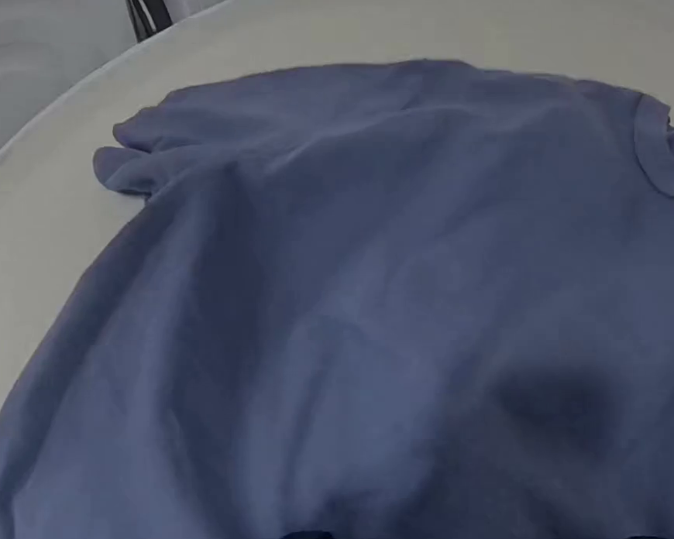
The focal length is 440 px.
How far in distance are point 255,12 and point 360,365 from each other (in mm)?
521

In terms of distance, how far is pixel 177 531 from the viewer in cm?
10.7

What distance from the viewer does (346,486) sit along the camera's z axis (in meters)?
0.109

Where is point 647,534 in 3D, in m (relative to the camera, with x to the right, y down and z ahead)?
(0.076, 0.068, 0.078)

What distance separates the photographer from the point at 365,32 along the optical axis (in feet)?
1.158

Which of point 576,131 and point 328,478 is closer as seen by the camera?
point 328,478

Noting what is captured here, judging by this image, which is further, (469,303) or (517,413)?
(469,303)

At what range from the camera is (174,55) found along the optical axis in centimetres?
44.1

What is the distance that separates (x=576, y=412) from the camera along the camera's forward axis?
0.105 meters

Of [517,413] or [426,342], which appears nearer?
[517,413]

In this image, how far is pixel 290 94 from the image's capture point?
0.928ft

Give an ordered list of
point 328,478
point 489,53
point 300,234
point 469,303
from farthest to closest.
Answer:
point 489,53, point 300,234, point 469,303, point 328,478

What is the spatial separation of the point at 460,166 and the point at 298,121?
0.106m

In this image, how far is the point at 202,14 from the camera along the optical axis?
1.857 ft

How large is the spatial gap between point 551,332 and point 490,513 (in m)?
0.058

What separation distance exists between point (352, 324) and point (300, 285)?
0.089 ft

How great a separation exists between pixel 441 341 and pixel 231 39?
0.422 m

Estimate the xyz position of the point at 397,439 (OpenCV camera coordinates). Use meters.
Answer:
(0.015, 0.045, 0.112)

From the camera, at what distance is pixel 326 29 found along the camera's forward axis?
14.96 inches

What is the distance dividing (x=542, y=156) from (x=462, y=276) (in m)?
0.075

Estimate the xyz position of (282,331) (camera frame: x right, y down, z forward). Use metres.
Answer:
(-0.019, 0.020, 0.149)

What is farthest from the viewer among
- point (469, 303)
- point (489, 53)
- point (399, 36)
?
point (399, 36)

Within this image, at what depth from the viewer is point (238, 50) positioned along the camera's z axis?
389 mm
